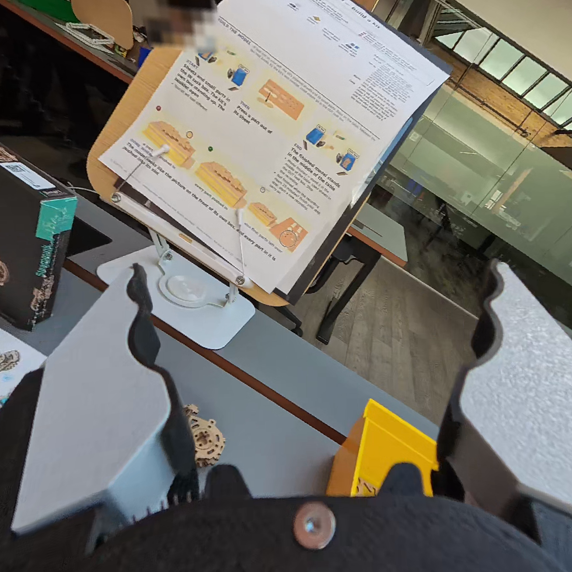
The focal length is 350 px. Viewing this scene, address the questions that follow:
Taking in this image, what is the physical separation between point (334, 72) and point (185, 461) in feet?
1.588

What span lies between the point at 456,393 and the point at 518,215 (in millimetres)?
4461

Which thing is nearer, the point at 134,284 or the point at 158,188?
the point at 134,284

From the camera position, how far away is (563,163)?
337.3 cm

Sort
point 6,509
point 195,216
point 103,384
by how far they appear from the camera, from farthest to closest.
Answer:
point 195,216 → point 103,384 → point 6,509

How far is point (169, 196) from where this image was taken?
473 mm

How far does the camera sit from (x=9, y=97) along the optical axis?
2.339 metres

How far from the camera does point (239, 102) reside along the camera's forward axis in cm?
45.4

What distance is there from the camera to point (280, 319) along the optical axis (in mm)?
2049

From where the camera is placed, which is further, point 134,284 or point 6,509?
point 134,284

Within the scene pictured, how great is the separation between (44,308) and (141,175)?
0.195 metres

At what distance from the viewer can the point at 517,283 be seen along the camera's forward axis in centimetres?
10.3

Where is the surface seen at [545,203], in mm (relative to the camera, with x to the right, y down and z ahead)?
(2809, -892, 3524)

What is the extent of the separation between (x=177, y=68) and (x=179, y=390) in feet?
1.345

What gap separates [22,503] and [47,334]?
0.442 metres

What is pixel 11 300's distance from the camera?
412mm

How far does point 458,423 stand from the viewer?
0.067m

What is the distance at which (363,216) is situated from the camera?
1985 mm

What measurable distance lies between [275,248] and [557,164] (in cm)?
425.3

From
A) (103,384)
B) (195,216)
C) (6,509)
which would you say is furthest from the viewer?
(195,216)

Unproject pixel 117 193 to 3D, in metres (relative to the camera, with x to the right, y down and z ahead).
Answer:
(-0.210, -0.118, 0.468)

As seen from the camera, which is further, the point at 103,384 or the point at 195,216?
the point at 195,216

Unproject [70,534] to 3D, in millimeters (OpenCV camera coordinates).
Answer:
(-32, 37, 57)
